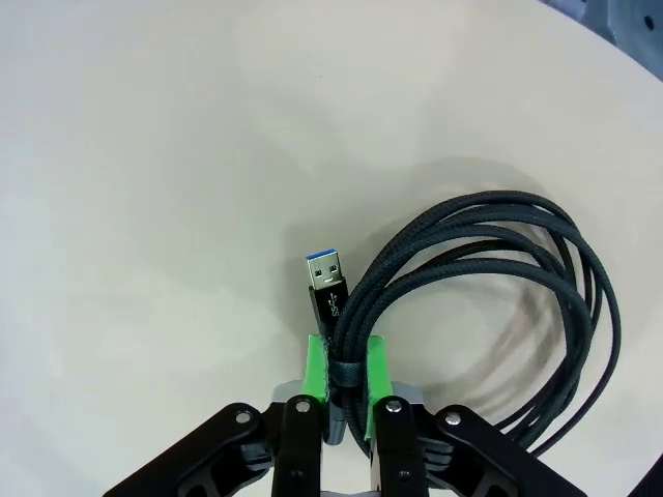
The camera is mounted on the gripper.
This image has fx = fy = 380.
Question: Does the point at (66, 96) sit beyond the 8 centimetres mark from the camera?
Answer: Yes

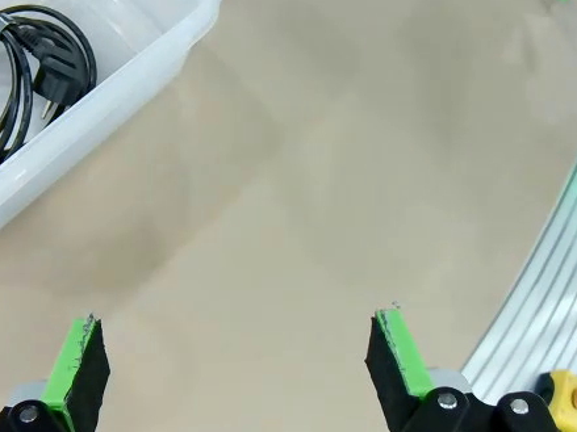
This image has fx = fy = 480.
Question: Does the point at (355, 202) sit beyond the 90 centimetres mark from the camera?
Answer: No

